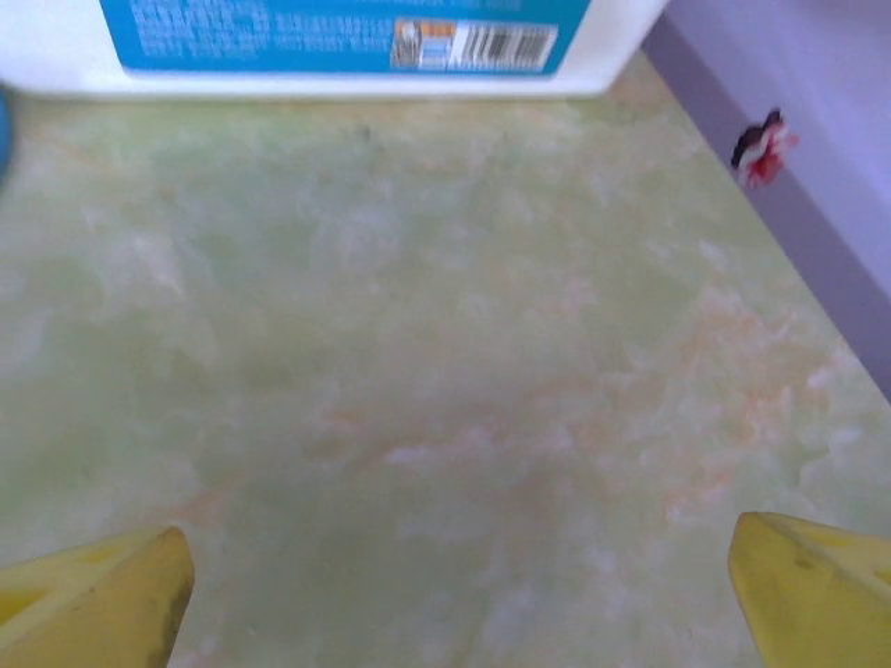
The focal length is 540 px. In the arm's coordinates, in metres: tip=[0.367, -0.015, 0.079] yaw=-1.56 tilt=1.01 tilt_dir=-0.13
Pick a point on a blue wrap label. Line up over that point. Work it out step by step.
Blue wrap label: at (490, 38)
Going straight down, the gripper lands at: (405, 595)
Offset right in the picture ≈ 0.023 m
Offset up in the picture ≈ 0.207 m
Picture right, in the arm's axes = (cos(yaw), sin(yaw)) = (cos(-1.56), sin(-1.56)) = (0.011, -1.000)
Picture up, in the arm's axes = (-sin(yaw), cos(yaw)) = (1.000, 0.011)
Move = offset right * picture right + offset up * picture up = 0.023 * (0.011, -1.000) + 0.207 * (1.000, 0.011) = (0.207, -0.021) m
Goal = tip + move = (0.367, -0.015) + (0.207, -0.021) = (0.574, -0.036) m
Distance to move = sqrt(0.207^2 + (-0.021)^2) = 0.208 m
Already lined up (within 0.02 m)? 0.208 >= 0.02, so no
